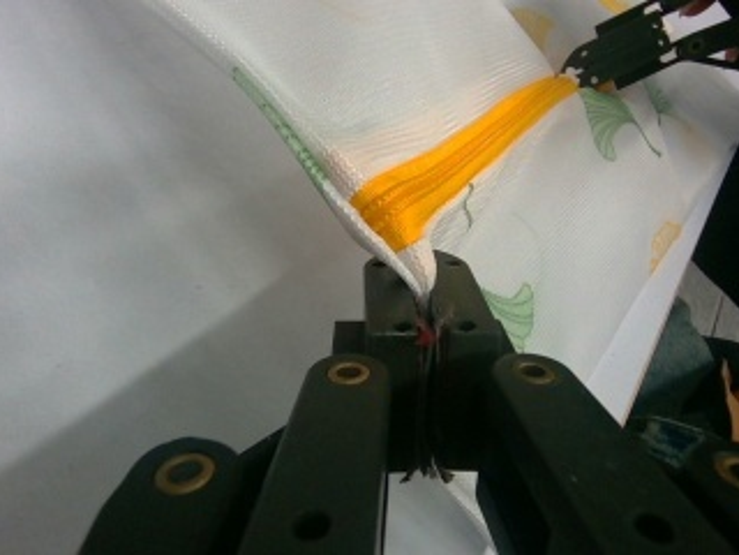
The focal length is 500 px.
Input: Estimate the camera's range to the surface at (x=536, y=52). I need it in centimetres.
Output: 25.5
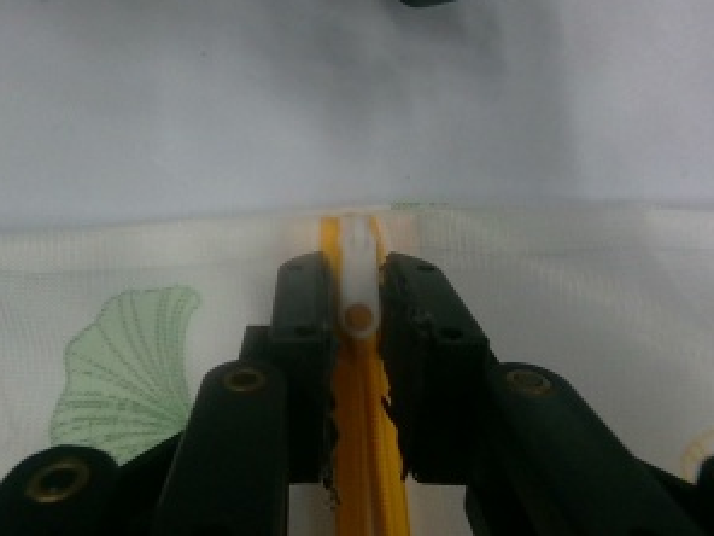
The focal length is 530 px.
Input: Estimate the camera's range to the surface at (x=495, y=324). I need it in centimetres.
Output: 11.0
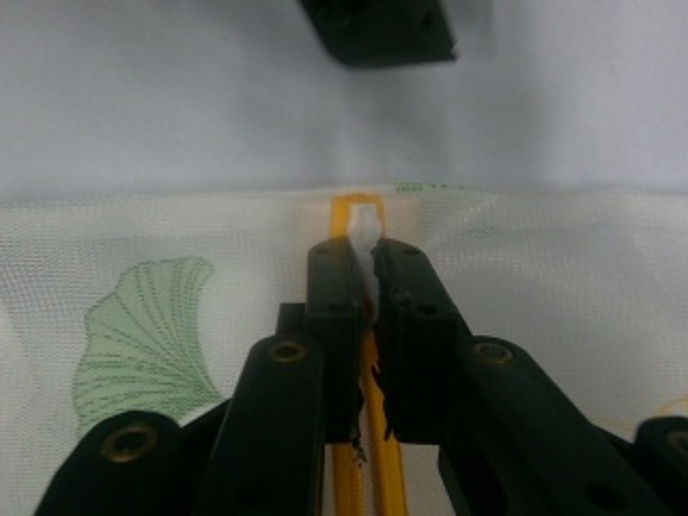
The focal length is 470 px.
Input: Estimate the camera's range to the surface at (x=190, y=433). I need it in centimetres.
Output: 5.9
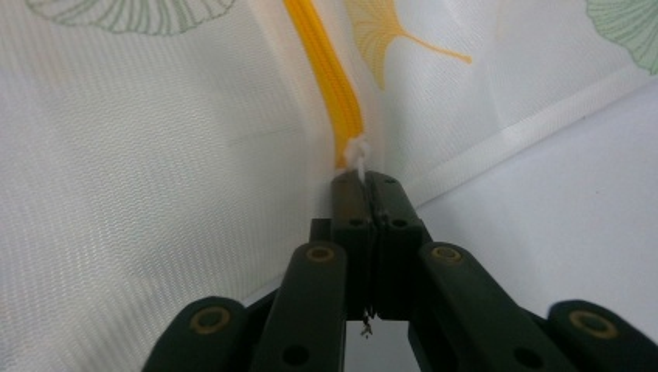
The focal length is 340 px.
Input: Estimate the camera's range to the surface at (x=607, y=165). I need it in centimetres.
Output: 15.4
